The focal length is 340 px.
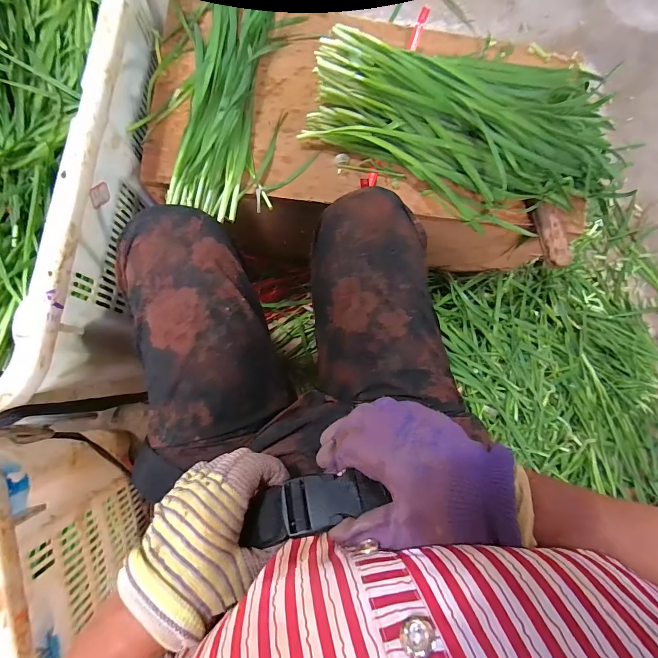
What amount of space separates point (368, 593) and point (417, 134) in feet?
1.55

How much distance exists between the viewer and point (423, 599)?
0.16 meters

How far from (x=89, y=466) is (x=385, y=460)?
1.531 feet

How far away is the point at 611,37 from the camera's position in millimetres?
856

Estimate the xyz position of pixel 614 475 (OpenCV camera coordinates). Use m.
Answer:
(0.591, 0.303, 0.707)

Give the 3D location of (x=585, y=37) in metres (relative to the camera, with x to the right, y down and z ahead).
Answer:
(0.644, -0.734, 0.858)

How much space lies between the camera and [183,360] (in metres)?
0.29

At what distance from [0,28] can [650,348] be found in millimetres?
1212

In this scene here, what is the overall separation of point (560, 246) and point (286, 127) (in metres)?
0.41

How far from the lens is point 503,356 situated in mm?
590

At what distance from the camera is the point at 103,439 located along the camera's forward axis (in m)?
0.55

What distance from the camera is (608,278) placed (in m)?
0.81

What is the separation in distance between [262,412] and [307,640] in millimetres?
222

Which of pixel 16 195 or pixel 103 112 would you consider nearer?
pixel 103 112

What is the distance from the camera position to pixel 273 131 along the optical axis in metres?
0.47

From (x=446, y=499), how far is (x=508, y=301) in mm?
570

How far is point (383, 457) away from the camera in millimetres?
226

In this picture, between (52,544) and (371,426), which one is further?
(52,544)

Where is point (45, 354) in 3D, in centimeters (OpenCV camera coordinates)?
(-27.4, 2.4, 32.9)

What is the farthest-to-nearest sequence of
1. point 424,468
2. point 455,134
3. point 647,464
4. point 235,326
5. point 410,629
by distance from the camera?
1. point 647,464
2. point 455,134
3. point 235,326
4. point 424,468
5. point 410,629

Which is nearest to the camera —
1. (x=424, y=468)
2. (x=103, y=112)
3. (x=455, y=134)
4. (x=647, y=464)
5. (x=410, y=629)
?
(x=410, y=629)

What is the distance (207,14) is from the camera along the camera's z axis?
1.546 ft

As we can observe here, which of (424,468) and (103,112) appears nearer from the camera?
(424,468)
